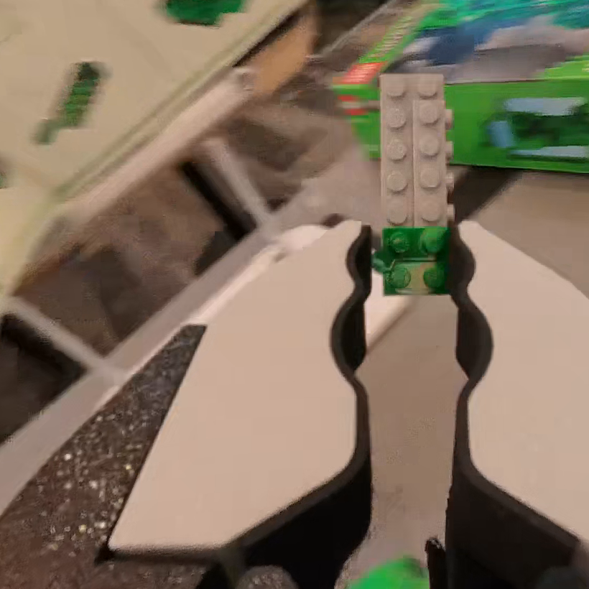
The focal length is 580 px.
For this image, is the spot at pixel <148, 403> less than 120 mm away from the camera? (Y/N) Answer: Y
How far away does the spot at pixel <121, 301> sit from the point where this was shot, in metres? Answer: Around 2.075 m.
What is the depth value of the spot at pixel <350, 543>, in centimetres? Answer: The depth is 7.7 cm.
